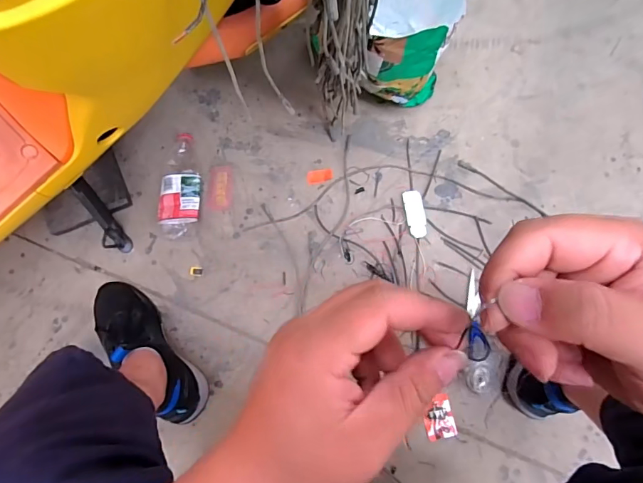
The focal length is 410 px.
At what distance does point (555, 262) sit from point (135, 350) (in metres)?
0.598

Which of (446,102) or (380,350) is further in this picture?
(446,102)

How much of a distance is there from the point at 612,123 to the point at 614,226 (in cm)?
85.6

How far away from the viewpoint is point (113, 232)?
2.474ft

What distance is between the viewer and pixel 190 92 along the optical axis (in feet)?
2.755

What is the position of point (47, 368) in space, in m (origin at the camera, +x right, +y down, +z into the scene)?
(-0.269, 0.124, 0.394)

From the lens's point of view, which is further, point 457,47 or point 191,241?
point 457,47

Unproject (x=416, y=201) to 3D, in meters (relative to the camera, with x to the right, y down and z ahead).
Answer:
(0.181, -0.078, 0.793)

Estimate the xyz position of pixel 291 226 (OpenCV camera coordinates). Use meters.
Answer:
(-0.058, -0.028, 0.785)

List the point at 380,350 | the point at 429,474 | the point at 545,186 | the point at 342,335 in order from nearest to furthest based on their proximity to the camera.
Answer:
the point at 342,335 < the point at 380,350 < the point at 429,474 < the point at 545,186

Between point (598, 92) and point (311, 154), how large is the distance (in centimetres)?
60.9

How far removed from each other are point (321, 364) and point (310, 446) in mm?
33

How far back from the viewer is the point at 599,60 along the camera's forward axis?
0.877 metres

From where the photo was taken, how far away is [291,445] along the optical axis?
165 millimetres

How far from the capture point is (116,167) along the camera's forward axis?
0.793 meters

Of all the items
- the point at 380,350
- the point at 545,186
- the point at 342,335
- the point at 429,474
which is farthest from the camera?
the point at 545,186

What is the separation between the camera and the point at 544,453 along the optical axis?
71.5cm

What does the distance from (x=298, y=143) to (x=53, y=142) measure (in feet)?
1.398

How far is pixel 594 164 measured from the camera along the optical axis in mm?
825

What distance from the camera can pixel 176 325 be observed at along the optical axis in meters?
0.743

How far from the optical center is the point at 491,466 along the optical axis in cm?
71.2

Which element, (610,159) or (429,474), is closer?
(429,474)

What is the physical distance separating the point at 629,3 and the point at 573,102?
0.897 feet
